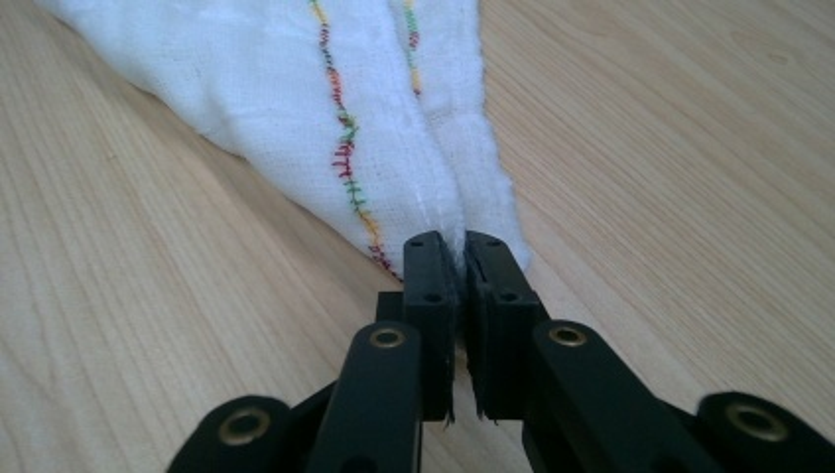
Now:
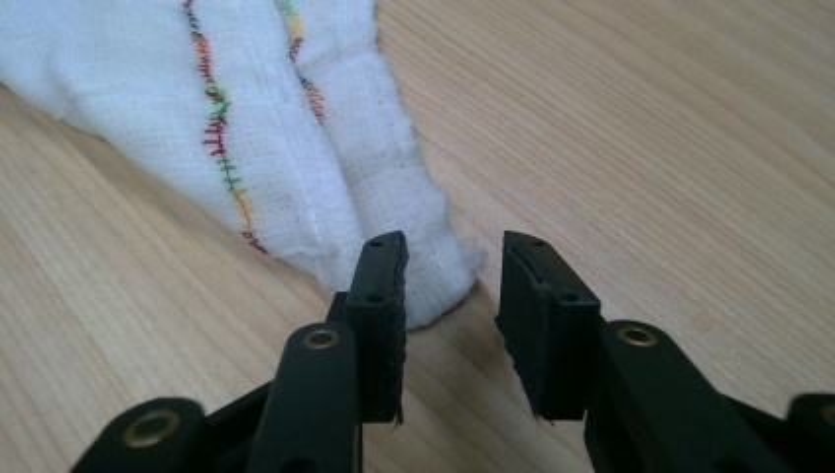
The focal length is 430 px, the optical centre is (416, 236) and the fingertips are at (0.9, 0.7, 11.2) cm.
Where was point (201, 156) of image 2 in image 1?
[331, 177]
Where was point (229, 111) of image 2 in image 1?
[357, 135]
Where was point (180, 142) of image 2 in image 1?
[312, 163]
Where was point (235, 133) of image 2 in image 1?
[361, 156]
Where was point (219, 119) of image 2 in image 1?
[348, 142]
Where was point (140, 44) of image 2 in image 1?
[285, 73]
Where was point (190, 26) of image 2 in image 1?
[325, 62]
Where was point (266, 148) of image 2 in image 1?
[389, 172]
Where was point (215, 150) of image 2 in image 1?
[343, 172]
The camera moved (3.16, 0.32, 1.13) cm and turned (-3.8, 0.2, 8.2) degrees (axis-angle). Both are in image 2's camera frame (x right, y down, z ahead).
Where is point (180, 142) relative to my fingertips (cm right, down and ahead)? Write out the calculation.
Same point in image 1: (312, 163)
Lens distortion: small
Corrected for the turn = (312, 163) rotated by (3.8, -0.2, -8.2) degrees = (298, 149)
Disparity in x = 298 - 180 = 118 px
Pixels from centre = 298 - 416 = -118 px
Depth = (focal length * move right - pixels from centre * move ahead) / disparity = (430 * 3.16 - (-118) * 1.13) / 118 = (1358.8 - (-133.34)) / 118 = 1492.14 / 118 = 12.6 cm
Right of the camera = (x - centre x) * depth / focal length = (180 - 416) * 12.6 / 430 = -6.9 cm
Down from the camera = (y - centre y) * depth / focal length = (142 - 236) * 12.6 / 430 = -2.8 cm
From the fingertips = (right, down, depth) - fingertips = (-6.9, -2.8, 12.6) - (0.9, 0.7, 11.2) = (-7.8, -3.5, 1.4) cm
If I closed now, would that point be between the fingertips? no
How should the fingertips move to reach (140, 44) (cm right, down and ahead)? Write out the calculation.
Same point in image 1: (285, 73)
Lens distortion: small
Corrected for the turn = (285, 73) rotated by (3.8, -0.2, -8.2) degrees = (255, 61)
Disparity in x = 255 - 140 = 115 px
Pixels from centre = 255 - 416 = -161 px
Depth = (focal length * move right - pixels from centre * move ahead) / disparity = (430 * 3.16 - (-161) * 1.13) / 115 = (1358.8 - (-181.93)) / 115 = 1540.73 / 115 = 13.4 cm
Right of the camera: about -8.7 cm
Down from the camera: about -6.1 cm
From the fingertips = (right, down, depth) - fingertips = (-8.7, -6.1, 13.4) - (0.9, 0.7, 11.2) = (-9.6, -6.8, 2.2) cm
If I closed now, would that point be between the fingertips? no
